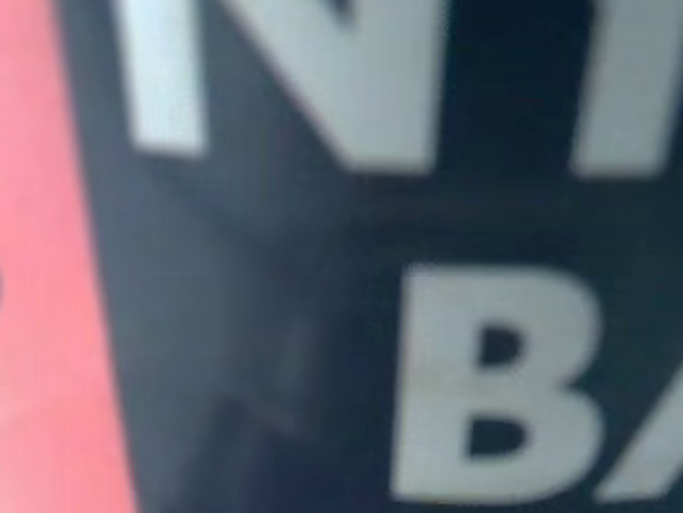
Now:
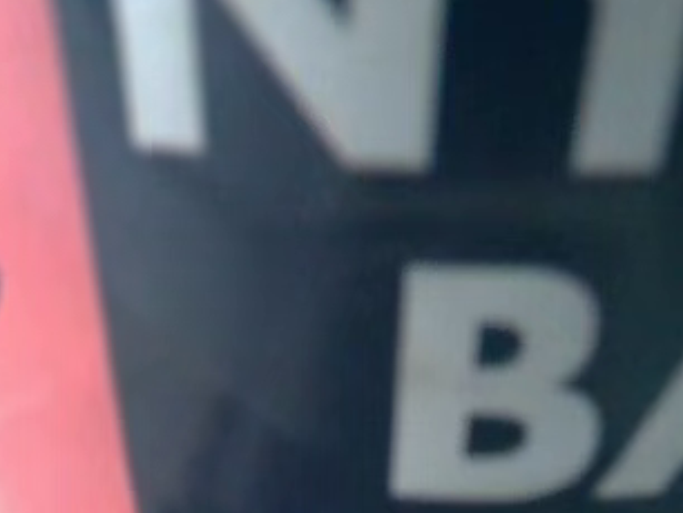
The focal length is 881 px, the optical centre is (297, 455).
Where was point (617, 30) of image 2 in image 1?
moved
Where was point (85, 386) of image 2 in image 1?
moved
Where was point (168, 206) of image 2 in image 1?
moved
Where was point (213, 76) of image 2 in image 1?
moved
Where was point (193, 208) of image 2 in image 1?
moved
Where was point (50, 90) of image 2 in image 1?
moved
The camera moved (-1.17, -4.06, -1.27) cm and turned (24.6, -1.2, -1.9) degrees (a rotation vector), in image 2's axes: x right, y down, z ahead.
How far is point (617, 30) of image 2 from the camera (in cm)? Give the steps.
In image 1: it moved, so can't triangulate
Depth ~ 3.8 cm
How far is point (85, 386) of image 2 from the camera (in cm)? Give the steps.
In image 1: it moved, so can't triangulate
Depth ~ 5.0 cm
